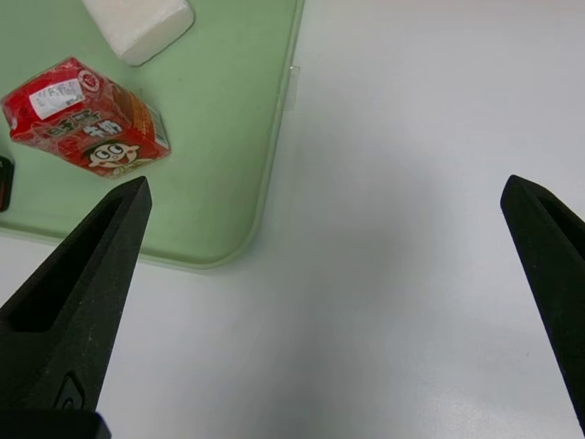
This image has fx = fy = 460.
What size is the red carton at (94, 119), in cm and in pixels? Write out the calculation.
True size ~ 9.5 cm
Edge pixels: (16, 88), (169, 149)
Size in pixels = sqrt((169 - 16)**2 + (149 - 88)**2) = 165 px
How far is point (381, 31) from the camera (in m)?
0.29
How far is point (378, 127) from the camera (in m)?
0.28
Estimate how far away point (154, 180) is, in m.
0.31
